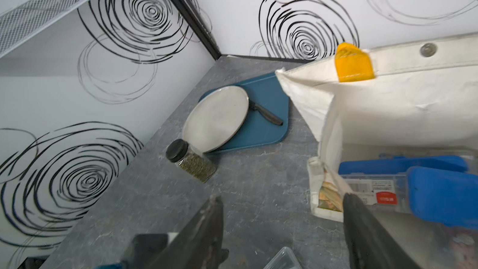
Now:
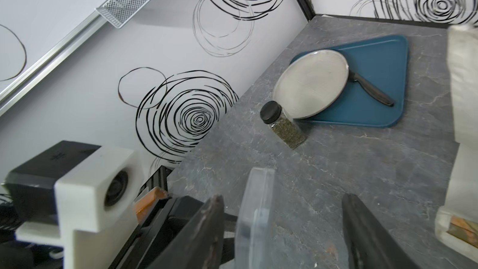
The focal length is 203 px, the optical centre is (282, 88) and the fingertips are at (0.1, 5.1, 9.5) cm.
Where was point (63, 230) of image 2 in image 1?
out of view
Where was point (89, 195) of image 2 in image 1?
out of view
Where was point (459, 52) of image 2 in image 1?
[284, 84]
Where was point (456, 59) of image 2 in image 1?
[285, 88]
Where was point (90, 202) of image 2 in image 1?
out of view
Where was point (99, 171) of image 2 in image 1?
out of view
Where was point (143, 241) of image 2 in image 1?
out of view
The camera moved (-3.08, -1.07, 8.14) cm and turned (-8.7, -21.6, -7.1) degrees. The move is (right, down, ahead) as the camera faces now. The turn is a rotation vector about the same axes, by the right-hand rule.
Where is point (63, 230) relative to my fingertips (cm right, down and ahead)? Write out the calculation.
Same point in image 1: out of view, so can't triangulate
Depth by eye ≈ 9.8 cm
Right of the camera ≈ -10.6 cm
Down from the camera ≈ 6.4 cm
Offset = (right, down, depth) − fingertips = (-10.6, 6.4, 9.8) − (0.1, 5.1, 9.5) = (-10.7, 1.3, 0.3) cm
Between the fingers? no
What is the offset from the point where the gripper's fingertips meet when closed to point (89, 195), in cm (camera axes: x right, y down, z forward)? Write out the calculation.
Same point in image 1: out of view, so can't triangulate
Depth by eye ≈ 9.6 cm
Right of the camera ≈ -9.2 cm
Down from the camera ≈ 4.7 cm
Offset = (right, down, depth) − fingertips = (-9.2, 4.7, 9.6) − (0.1, 5.1, 9.5) = (-9.3, -0.4, 0.1) cm
Between the fingers? no
